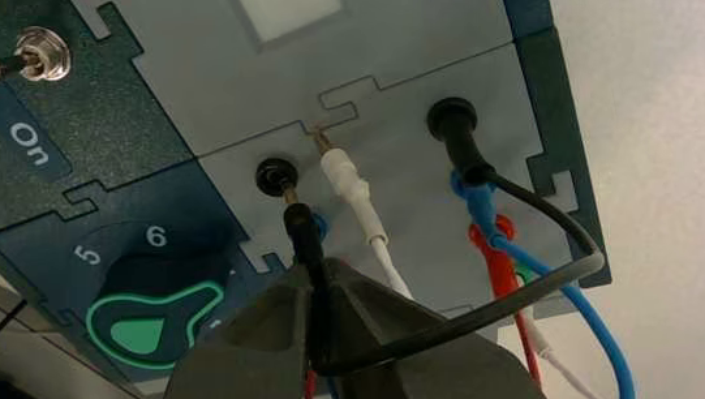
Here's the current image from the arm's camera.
(1) Taking 8 inches as the threshold, is point (273, 351) beyond it from the camera? Return a boolean.
Solution: False
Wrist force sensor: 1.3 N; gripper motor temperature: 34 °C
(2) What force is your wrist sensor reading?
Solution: 1.3 N
(3) Compute the depth of point (373, 51) in camera coordinates. In inches, please. Just the number.
Solution: 5.9
(4) Is the black socket seen at (273, 174) less than 3 inches from the camera? Return a boolean.
Solution: False
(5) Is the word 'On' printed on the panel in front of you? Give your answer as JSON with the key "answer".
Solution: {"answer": "yes"}
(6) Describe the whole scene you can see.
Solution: A grey and dark blue-green equipment panel is seen at a tilt, with a dial outlined in green and a metal toggle switch on its left side. Black, white, blue and red leads hang around its sockets, and dark gripper fingers reach in from the bottom. The background on the right is a plain pale surface.
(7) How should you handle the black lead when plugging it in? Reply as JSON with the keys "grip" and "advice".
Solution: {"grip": "hold the plug body, not the wire", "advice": "line the metal pin up straight with the socket and push gently, without snagging the other leads"}
(8) Camera distance of point (48, 4)? In inches, please. Just the number.
Solution: 5.6
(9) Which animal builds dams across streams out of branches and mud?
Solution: Beavers build dams across streams out of branches and mud.
